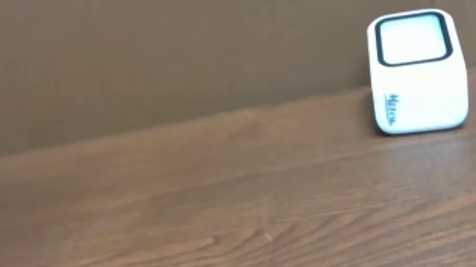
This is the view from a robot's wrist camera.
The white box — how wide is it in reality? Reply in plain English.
Width-wise, the white box comes in at 9.0 centimeters.
